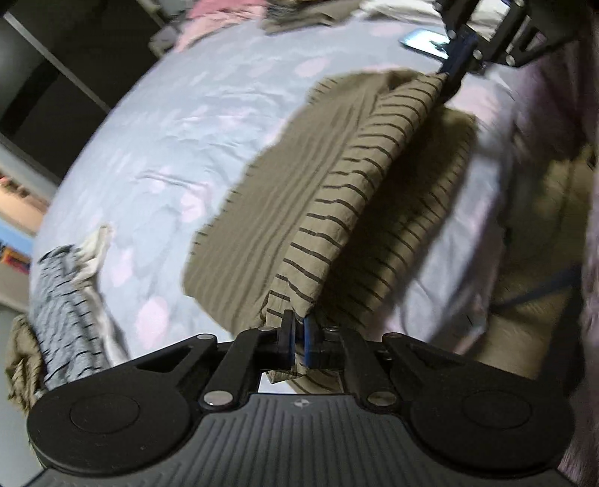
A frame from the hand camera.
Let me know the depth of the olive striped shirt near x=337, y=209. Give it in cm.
Estimated at 16.0 centimetres.
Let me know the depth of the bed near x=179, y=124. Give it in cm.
Estimated at 54.0 centimetres.
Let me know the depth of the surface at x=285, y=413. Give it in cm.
Estimated at 5.4 centimetres.
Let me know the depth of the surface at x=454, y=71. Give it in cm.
Estimated at 16.2 centimetres.
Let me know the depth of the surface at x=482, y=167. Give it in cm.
Estimated at 23.6 centimetres.
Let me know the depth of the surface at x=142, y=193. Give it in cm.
Estimated at 47.2 centimetres.
